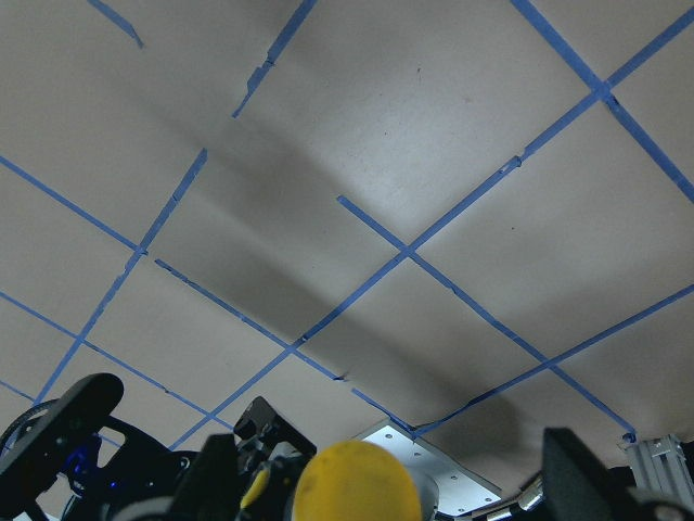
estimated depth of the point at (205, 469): 124 millimetres
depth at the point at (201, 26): 463 millimetres
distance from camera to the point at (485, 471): 817 millimetres
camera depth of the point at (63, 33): 487 millimetres
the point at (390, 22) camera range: 435 millimetres
